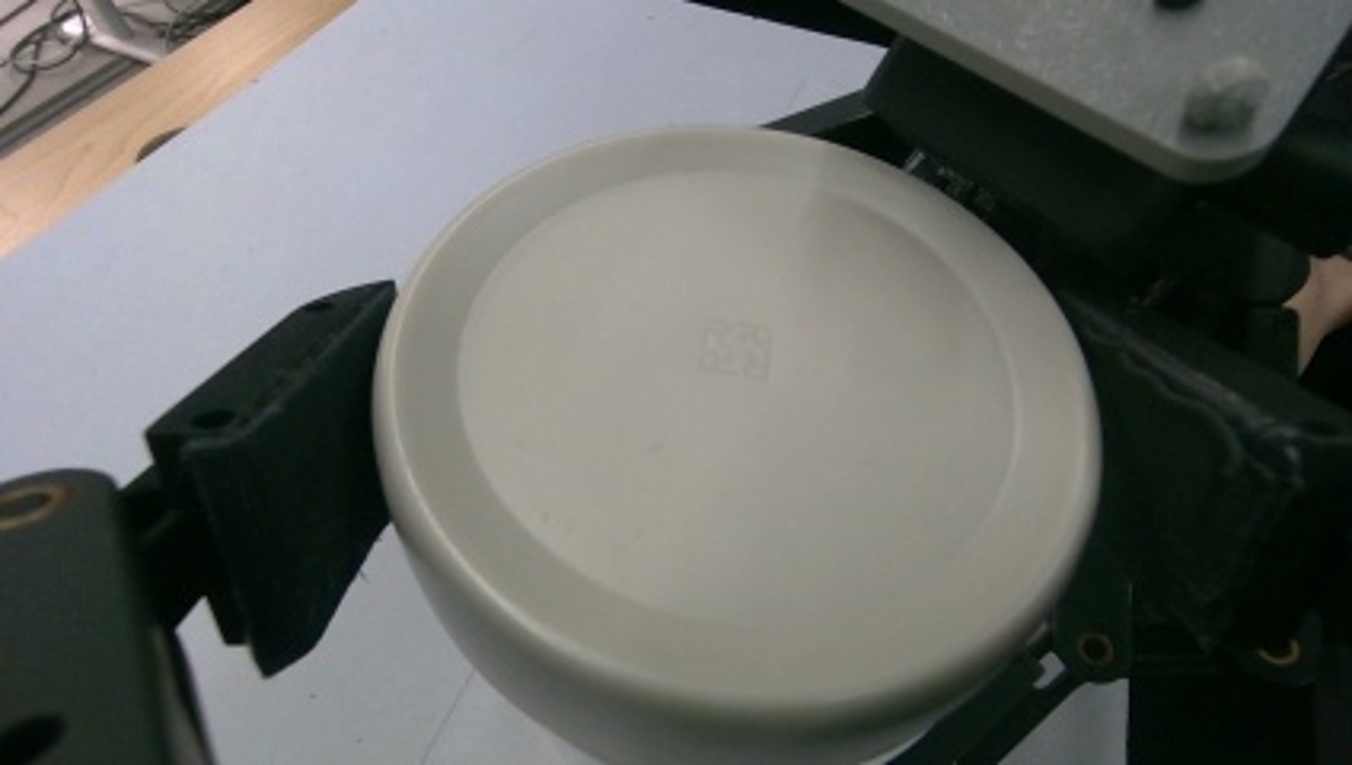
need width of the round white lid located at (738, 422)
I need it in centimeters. Best guess: 7.8 cm.
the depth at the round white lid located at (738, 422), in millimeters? It's about 75 mm away.
